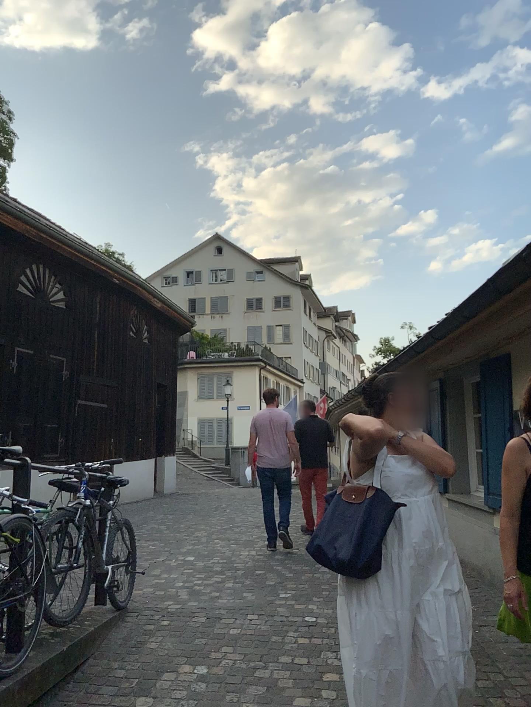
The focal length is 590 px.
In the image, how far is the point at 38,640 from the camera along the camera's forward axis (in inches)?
124

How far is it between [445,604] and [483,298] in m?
2.50

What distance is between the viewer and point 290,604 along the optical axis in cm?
453

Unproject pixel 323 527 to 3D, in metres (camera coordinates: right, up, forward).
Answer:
(0.23, -0.72, 2.41)

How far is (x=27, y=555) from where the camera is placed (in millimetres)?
2982

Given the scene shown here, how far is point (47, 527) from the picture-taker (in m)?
3.35

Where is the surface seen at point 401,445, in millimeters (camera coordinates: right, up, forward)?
(546, -379, 2400)

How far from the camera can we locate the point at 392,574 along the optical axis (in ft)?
7.46

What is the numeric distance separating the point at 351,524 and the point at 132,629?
2470 millimetres

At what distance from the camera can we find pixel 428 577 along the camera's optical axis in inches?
91.9

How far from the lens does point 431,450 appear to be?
7.93 ft

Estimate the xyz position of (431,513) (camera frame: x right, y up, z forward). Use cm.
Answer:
(67, -66, 239)

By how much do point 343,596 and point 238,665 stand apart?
5.16 ft

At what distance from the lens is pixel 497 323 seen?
15.0ft

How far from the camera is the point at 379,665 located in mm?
2230
